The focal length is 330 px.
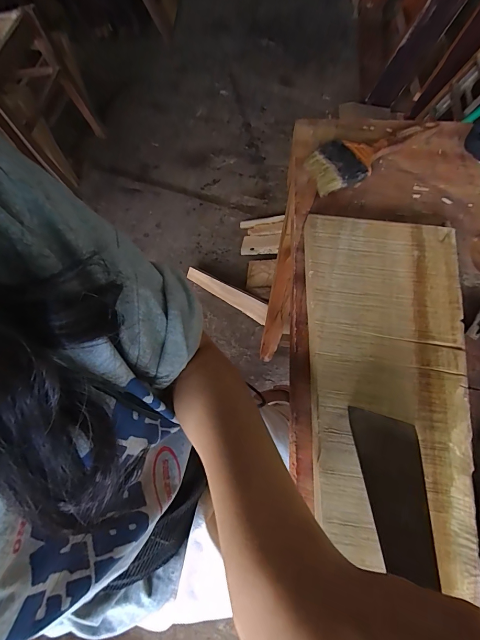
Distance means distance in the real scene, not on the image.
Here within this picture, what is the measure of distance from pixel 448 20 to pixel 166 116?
4.512ft

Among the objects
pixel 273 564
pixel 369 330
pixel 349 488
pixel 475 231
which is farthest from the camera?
pixel 475 231

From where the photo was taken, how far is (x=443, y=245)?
0.28 metres

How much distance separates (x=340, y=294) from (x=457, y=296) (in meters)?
0.10

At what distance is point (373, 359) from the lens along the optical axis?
0.811 ft

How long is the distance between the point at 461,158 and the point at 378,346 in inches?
10.60

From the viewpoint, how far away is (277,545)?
5.47 inches

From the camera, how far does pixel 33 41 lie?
41.19 inches

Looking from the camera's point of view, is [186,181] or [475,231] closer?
[475,231]

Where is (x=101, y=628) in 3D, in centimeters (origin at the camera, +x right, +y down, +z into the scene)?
(-16.0, 35.6, 39.1)

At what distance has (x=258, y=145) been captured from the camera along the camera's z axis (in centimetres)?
162.0

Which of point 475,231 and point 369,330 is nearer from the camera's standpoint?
point 369,330

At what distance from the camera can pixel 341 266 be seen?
0.910 ft

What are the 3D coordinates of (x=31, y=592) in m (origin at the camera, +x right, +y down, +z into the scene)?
(-0.128, 0.167, 0.207)

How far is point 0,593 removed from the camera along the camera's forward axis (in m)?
0.19

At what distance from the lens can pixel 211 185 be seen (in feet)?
5.00

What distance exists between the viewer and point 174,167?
1.62m

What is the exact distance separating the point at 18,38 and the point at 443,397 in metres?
1.57

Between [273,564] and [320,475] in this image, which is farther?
[320,475]

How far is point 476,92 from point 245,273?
131.5 centimetres

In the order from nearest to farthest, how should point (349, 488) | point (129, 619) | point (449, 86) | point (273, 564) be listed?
point (273, 564) → point (349, 488) → point (129, 619) → point (449, 86)

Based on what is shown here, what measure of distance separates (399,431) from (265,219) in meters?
1.24

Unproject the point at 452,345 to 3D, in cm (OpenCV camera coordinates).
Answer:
(16.4, 1.9, 25.0)
